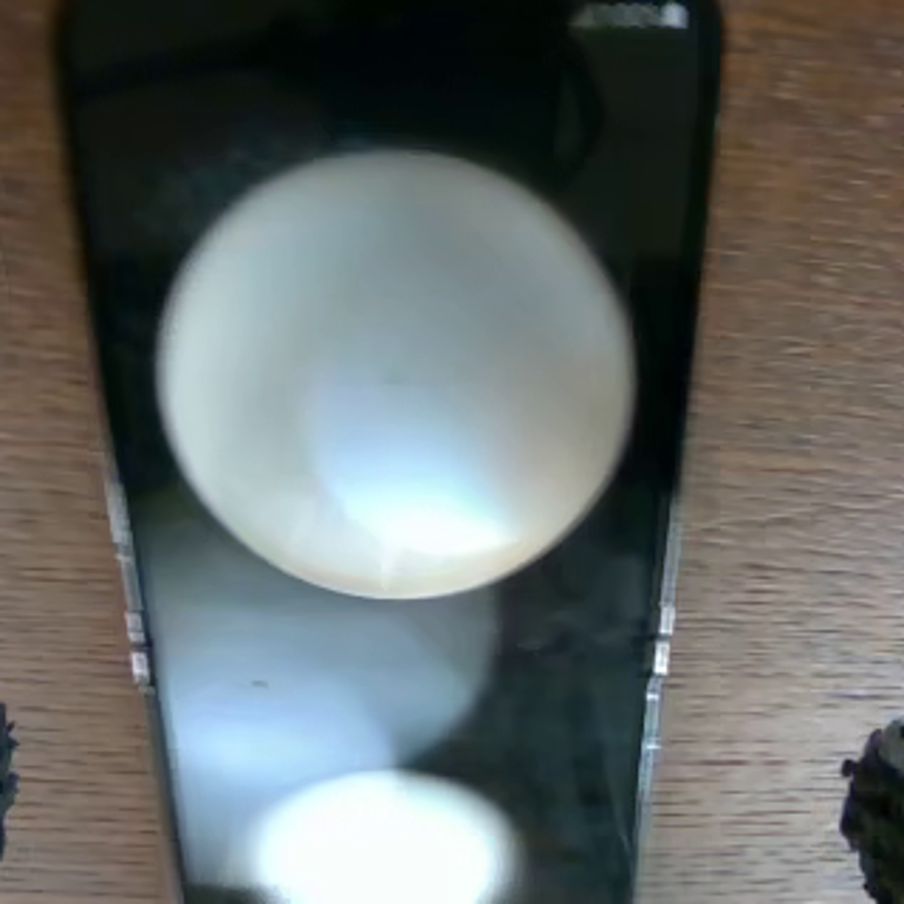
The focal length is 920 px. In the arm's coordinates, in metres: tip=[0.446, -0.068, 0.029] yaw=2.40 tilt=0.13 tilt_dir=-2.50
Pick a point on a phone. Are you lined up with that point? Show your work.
Phone: at (408, 738)
Where the gripper would land: (440, 621)
Offset right in the image: about -0.005 m
Offset up in the image: about -0.020 m
Image right, in the arm's axes = (cos(yaw), sin(yaw)) = (cos(2.40), sin(2.40)) = (-0.737, 0.675)
Image up, in the arm's axes = (-sin(yaw), cos(yaw)) = (-0.675, -0.737)
Move = offset right * image right + offset up * image up = -0.005 * (-0.737, 0.675) + (-0.020) * (-0.675, -0.737) = (0.017, 0.011) m
Goal = tip + move = (0.446, -0.068) + (0.017, 0.011) = (0.463, -0.057) m
Distance to move = sqrt(0.017^2 + 0.011^2) = 0.02025 m
Lined up (within 0.02 m)? 0.02025 >= 0.02, so no
